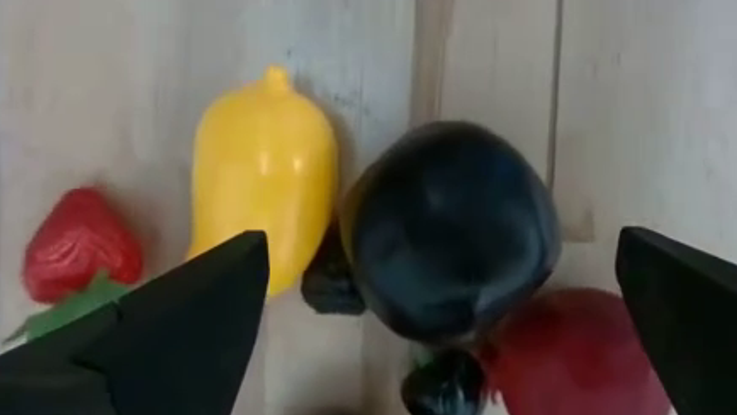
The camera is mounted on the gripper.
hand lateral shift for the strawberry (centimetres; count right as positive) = -10.5
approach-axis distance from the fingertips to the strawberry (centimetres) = 4.6
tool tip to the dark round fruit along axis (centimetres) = 1.5
